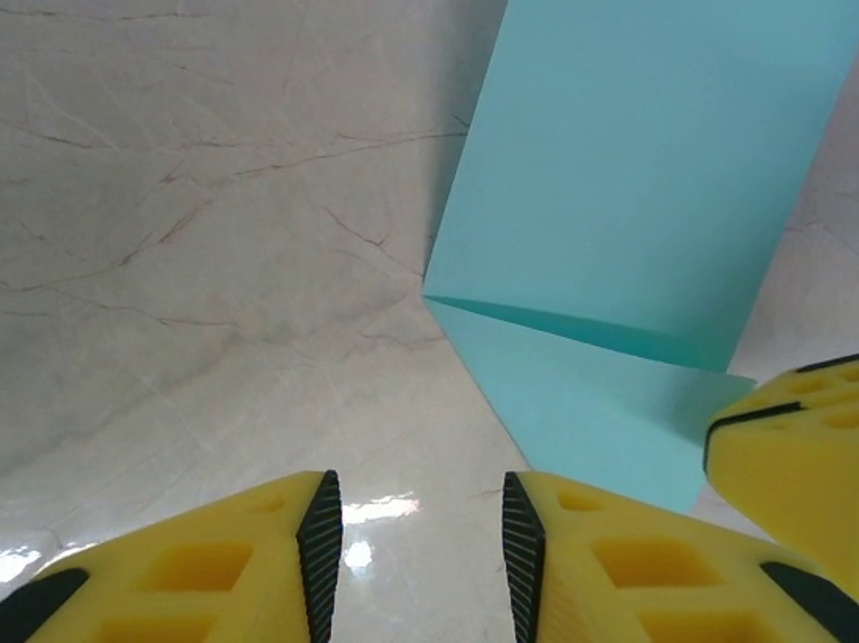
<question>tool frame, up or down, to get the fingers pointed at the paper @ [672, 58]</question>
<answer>Up</answer>
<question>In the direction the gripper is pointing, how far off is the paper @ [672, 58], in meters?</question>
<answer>0.097m</answer>
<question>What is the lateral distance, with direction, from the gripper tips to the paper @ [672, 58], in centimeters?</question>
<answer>Right: 6.6cm</answer>
